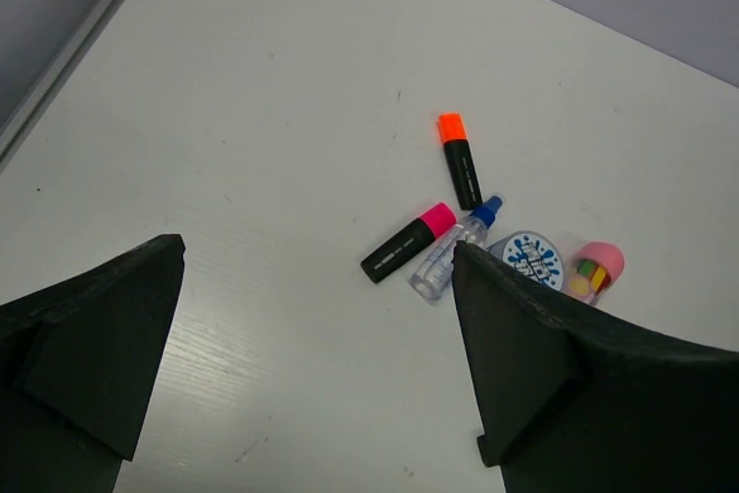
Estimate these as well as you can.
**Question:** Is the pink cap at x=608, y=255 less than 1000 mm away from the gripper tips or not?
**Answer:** Yes

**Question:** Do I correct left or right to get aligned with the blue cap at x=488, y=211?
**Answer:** I'd say right.

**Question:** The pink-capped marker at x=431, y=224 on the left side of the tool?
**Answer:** No

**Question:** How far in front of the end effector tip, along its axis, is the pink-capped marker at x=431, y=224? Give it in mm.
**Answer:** Roughly 189 mm.

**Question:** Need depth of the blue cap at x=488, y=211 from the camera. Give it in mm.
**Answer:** Depth: 475 mm.

